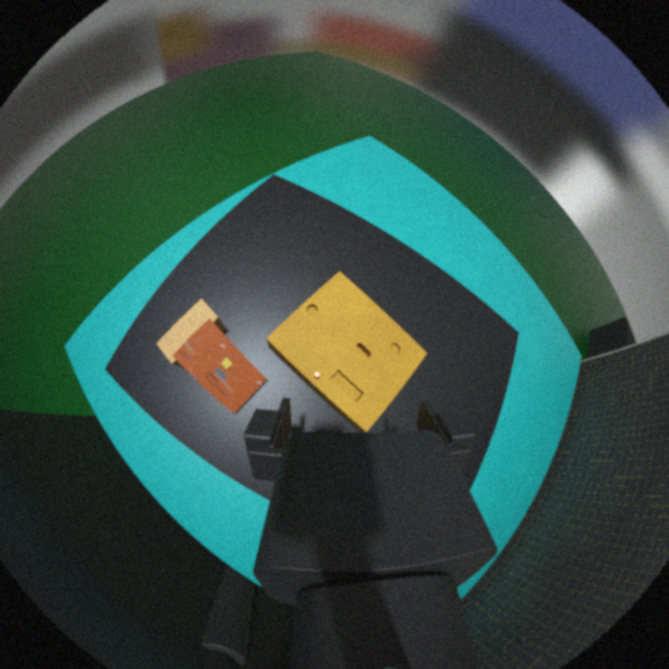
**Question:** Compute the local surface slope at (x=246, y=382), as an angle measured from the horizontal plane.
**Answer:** 29 degrees

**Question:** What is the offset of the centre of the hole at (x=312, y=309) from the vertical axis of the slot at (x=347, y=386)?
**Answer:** 4 in

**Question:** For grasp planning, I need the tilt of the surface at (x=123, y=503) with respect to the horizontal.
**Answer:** 90 degrees

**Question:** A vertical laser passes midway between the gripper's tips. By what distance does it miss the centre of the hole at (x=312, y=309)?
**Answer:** 4 in

